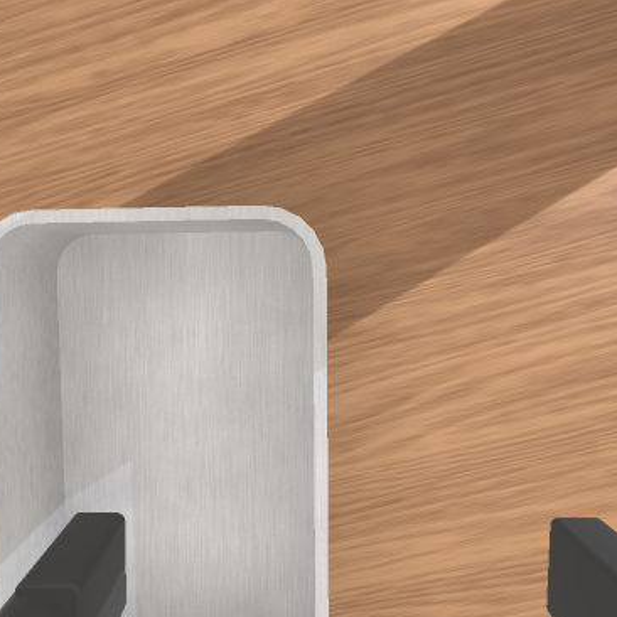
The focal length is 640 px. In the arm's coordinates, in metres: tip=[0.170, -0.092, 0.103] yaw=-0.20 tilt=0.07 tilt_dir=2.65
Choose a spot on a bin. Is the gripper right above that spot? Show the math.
Bin: at (171, 444)
Spot straight below the gripper: (328, 415)
Error right in the image ≈ -0.056 m
Error up in the image ≈ -0.011 m
Image right, in the arm's axes = (cos(yaw), sin(yaw)) = (cos(-0.20), sin(-0.20)) = (0.980, -0.199)
Image up, in the arm's axes = (-sin(yaw), cos(yaw)) = (0.199, 0.980)
Move = error right × image right + error up × image up = -0.056 × (0.980, -0.199) + (-0.011) × (0.199, 0.980) = (-0.057, 0.000) m
Goal = tip + move = (0.170, -0.092) + (-0.057, 0.000) = (0.113, -0.092) m
Length of the move = √((-0.057)² + 0.000²) = 0.057 m
Lined up (within 0.02 m)? 0.057 ≥ 0.02, so no
